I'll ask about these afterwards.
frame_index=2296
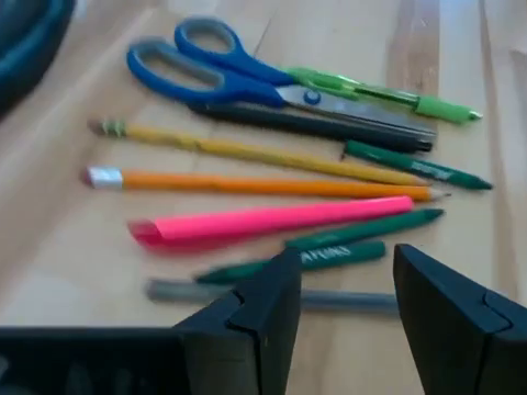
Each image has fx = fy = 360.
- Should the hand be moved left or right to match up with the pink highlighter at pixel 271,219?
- Left
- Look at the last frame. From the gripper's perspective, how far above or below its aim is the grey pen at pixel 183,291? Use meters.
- Down by 0.032 m
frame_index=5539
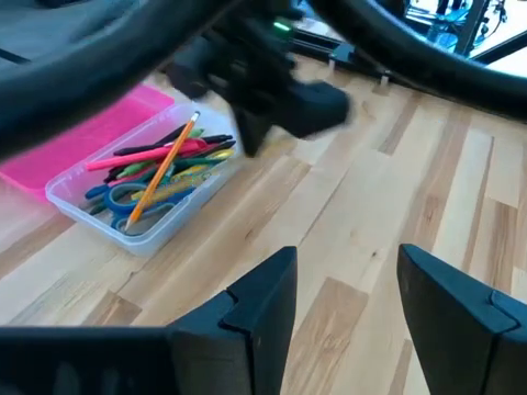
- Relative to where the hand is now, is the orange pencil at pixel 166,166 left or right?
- Left
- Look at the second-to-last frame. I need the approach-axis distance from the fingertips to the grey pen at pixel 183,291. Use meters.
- 0.032 m
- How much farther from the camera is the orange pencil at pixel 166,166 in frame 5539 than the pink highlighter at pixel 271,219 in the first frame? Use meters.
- 0.226 m
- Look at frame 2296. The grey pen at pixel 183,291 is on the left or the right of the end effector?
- Left
